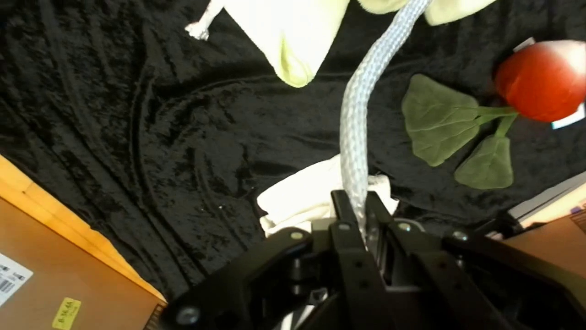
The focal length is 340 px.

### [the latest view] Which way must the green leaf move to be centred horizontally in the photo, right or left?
left

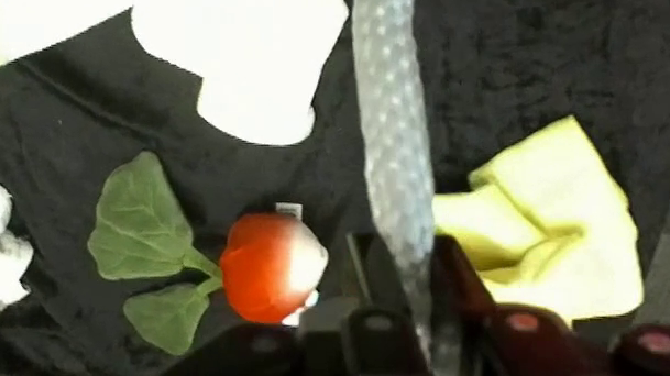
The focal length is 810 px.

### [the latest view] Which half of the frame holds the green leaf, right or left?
left

